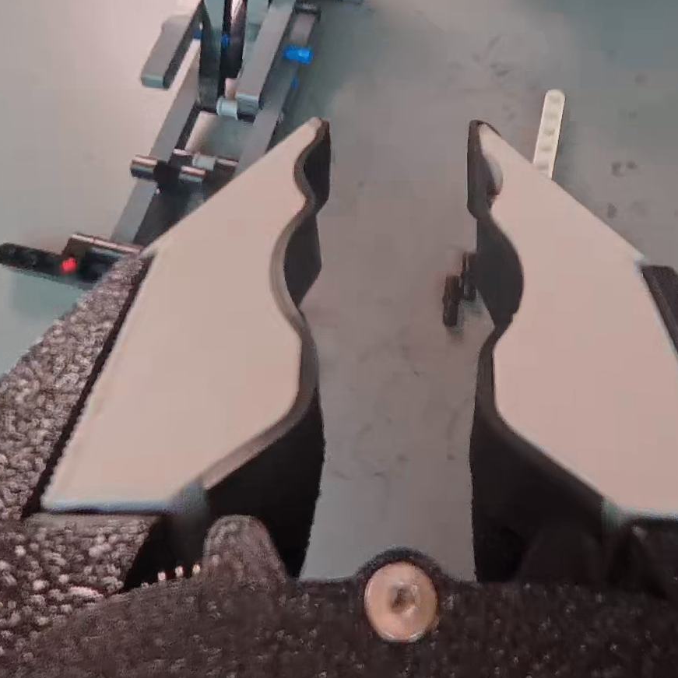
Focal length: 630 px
Question: Using depth, how far is the small black pin @ [454, 297] from pixel [91, 513]? Tell me briefly.
Answer: Roughly 148 millimetres.

Question: Is pixel [651, 521] or the small black pin @ [454, 297] the nearer one? Answer in a sentence.
Answer: It's pixel [651, 521].

Question: How far back from the lens is pixel [215, 203]? Tell me briefly.
Answer: Around 107 millimetres.

Question: what is distance between pixel [289, 193] and pixel [36, 294]
Tell me briefly.
Answer: About 143 millimetres apart.

Question: What is the depth value of pixel [289, 193]? Tell me briefly.
Answer: Estimated at 108 millimetres.

